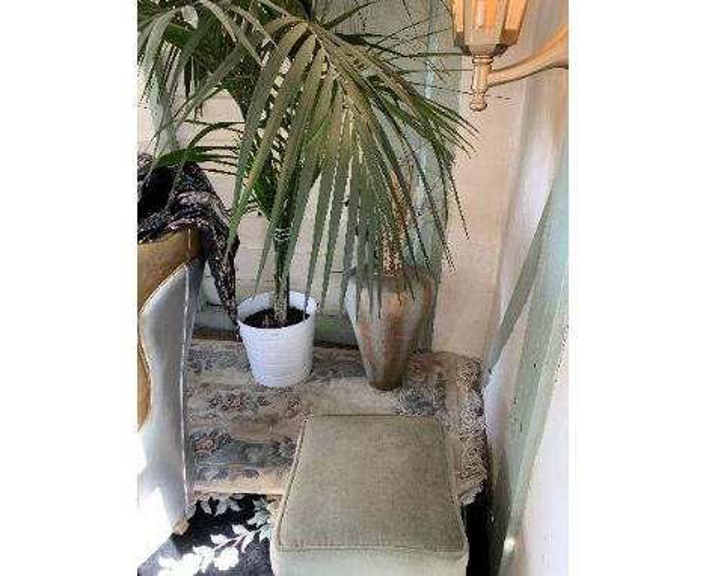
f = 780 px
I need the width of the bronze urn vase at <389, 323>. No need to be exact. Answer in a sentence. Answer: I'd estimate 0.2 meters.
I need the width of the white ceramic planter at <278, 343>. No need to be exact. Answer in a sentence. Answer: I'd estimate 0.2 meters.
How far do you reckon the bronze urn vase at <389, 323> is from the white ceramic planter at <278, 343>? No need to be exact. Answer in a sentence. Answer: I'd say 0.4 meters.
